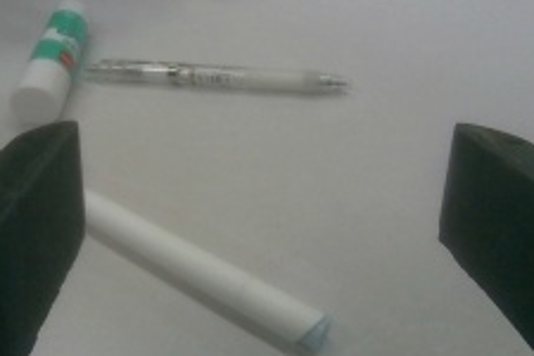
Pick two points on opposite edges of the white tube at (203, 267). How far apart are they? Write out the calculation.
Actual size ≈ 1.3 cm
Edges: (193, 288), (211, 255)
Size in pixels = √((211 - 193)² + (288 - 255)²) = 38 px
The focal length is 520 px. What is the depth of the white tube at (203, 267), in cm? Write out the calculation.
Distance = focal length · actual size / size in pixels = 520 · 1.3 / 38 = 17.8 cm
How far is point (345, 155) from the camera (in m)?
0.233
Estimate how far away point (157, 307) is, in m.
0.183
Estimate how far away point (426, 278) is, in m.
0.181
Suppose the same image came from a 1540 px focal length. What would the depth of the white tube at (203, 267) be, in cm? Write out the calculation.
Distance = focal length · actual size / size in pixels = 1540 · 1.3 / 38 = 52.7 cm
